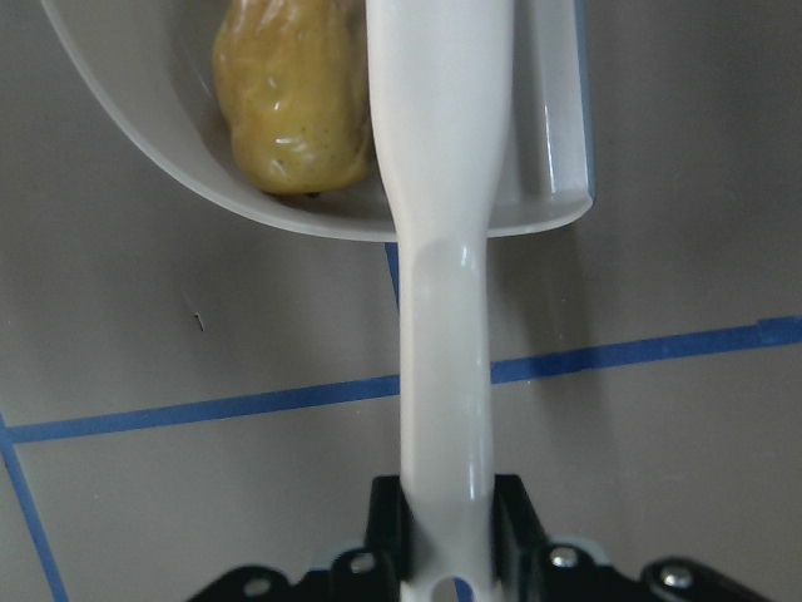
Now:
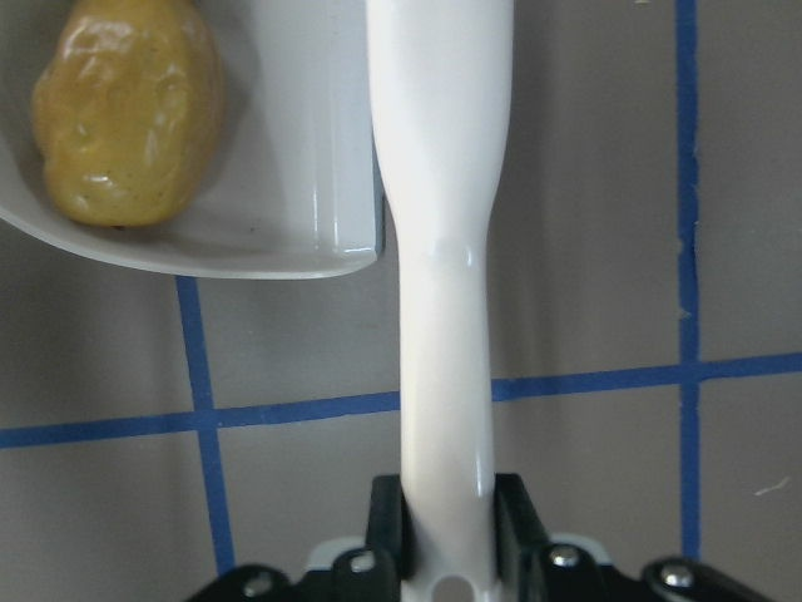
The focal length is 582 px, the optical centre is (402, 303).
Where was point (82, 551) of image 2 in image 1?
[304, 516]
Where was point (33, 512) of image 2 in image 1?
[255, 478]
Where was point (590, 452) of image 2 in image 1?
out of view
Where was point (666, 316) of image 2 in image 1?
out of view
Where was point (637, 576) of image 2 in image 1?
on the gripper
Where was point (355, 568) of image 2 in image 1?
on the gripper
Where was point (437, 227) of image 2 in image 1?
moved
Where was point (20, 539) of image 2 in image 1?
[246, 505]
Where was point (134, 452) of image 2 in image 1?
[348, 417]
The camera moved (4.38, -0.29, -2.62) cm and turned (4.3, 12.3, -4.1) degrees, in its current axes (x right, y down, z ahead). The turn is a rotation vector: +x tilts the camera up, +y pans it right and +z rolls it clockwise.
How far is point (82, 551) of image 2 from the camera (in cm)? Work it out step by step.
Same point in image 1: (304, 516)
Lens distortion: small
With the camera's turn undone = (304, 516) rotated by (-4.3, -12.3, 4.1) degrees = (144, 570)
Disparity in x = 144 − 82 = 62 px
Pixels from centre = 144 − 402 = -258 px
Depth = (focal length × move right − pixels from centre × move ahead) ÷ disparity = (582 × 4.38 − (-258) × (-2.62)) ÷ 62 = (2549.16 − 675.96) ÷ 62 = 1873.2 ÷ 62 = 30.2 cm
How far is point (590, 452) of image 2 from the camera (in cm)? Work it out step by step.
Same point in image 1: out of view, so can't triangulate
Depth ≈ 28.9 cm
